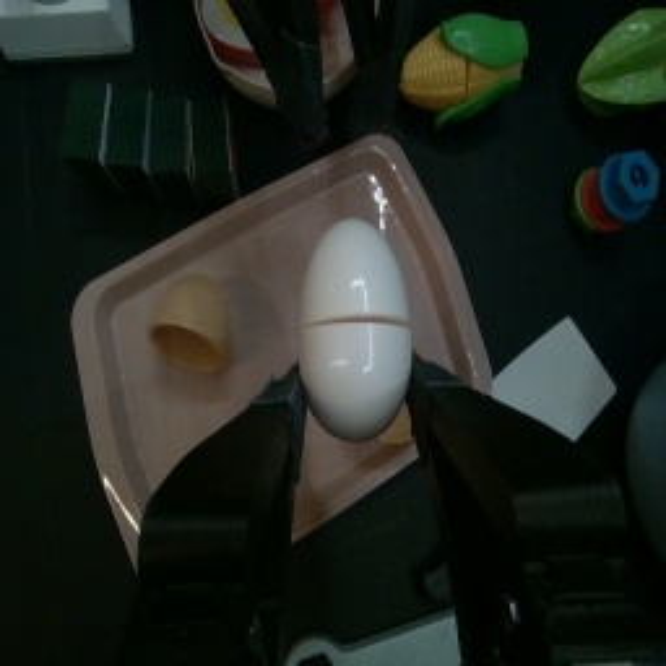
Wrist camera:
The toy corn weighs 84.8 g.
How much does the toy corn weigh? The toy corn weighs 84.8 g.
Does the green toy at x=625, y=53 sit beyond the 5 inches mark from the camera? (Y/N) Y
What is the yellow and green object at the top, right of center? A toy ear of corn.
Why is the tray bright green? It isn't; the tray is pinkish.
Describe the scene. A dark gripper holds a white toy egg over a pinkish tray on a black surface. A hollow tan shell piece lies in the tray. Around it are toy corn, a green leafy-looking toy, some colorful stacked pieces and a row of dark green blocks.
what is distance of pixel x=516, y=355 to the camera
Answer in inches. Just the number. 9.9
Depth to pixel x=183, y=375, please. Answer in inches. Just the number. 9.3
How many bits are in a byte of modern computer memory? Eight bits.
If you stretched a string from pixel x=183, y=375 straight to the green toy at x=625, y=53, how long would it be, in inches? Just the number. 12.2
